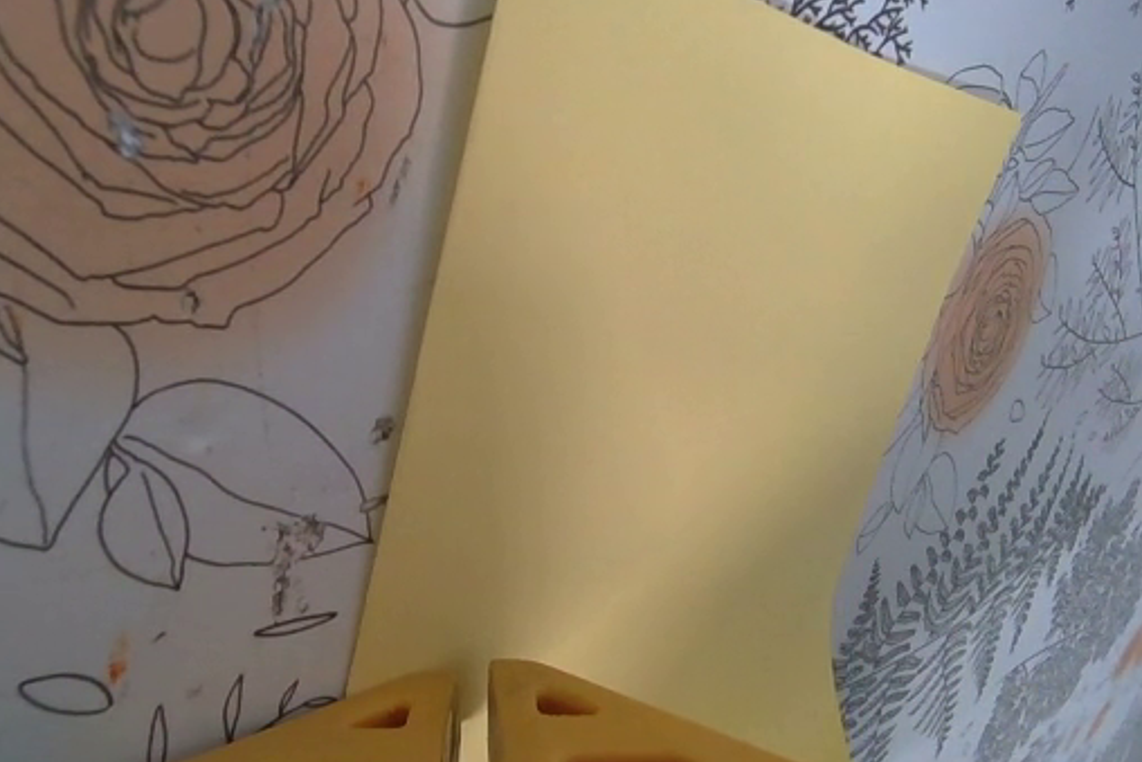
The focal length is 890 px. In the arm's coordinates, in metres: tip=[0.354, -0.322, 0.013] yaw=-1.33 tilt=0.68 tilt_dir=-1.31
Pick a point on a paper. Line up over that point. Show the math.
Paper: pixel (715, 207)
Spot straight below the gripper: (460, 697)
Offset right in the picture ≈ 0.034 m
Offset up in the picture ≈ 0.048 m
Picture right, in the arm's axes = (cos(yaw), sin(yaw)) = (cos(-1.33), sin(-1.33)) = (0.238, -0.971)
Picture up, in the arm's axes = (-sin(yaw), cos(yaw)) = (0.971, 0.238)
Move = offset right × picture right + offset up × picture up = 0.034 × (0.238, -0.971) + 0.048 × (0.971, 0.238) = (0.055, -0.022) m
New position = tip + move = (0.354, -0.322) + (0.055, -0.022) = (0.409, -0.344) m
Length of the move = √(0.055² + (-0.022)²) = 0.059 m
Already lined up (within 0.02 m)? 0.059 ≥ 0.02, so no
